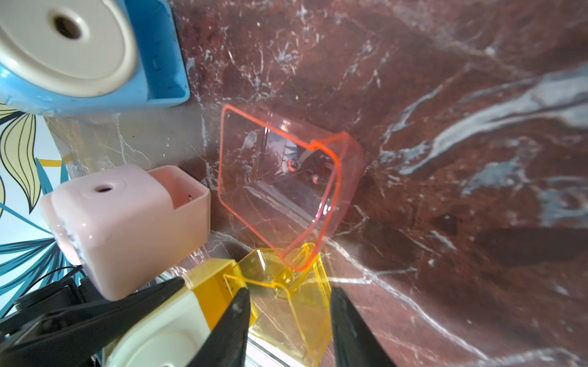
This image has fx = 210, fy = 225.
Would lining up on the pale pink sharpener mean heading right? no
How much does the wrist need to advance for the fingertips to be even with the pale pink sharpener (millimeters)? 33 mm
